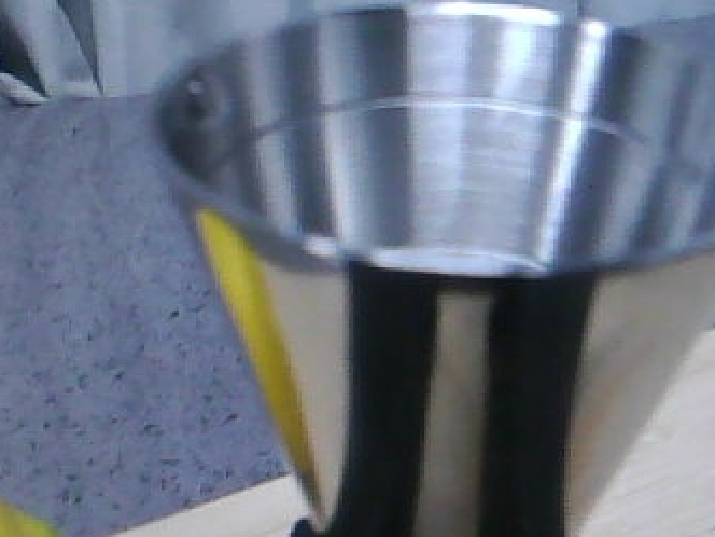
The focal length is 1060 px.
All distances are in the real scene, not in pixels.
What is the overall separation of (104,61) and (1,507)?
0.38 m

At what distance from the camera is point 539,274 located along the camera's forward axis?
0.199 feet

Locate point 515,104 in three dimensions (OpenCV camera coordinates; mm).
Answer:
(15, -15, 100)

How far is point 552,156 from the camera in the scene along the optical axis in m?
0.10

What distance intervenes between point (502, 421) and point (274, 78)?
0.04m

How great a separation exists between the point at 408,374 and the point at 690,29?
2.135ft

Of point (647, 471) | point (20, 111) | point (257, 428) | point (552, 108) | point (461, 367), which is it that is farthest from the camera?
point (20, 111)

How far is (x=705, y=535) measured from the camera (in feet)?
0.84

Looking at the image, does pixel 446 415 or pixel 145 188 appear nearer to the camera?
pixel 446 415

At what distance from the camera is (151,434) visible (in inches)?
12.62

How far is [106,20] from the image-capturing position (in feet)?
1.75

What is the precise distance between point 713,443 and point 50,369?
207 mm

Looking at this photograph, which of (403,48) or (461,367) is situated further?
(403,48)

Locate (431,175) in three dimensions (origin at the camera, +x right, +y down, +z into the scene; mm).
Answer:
(7, -9, 104)

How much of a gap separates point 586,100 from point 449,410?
41 millimetres

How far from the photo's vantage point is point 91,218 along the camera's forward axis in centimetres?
43.9

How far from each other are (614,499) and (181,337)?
163 mm

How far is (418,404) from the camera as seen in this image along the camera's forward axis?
0.222ft

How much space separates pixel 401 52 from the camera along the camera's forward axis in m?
0.10

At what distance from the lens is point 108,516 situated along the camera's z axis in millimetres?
291

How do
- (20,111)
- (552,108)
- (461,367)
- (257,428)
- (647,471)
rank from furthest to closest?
(20,111)
(257,428)
(647,471)
(552,108)
(461,367)

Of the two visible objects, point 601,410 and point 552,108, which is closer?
point 601,410

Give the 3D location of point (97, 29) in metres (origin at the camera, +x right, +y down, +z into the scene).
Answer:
(-0.126, -0.117, 0.537)
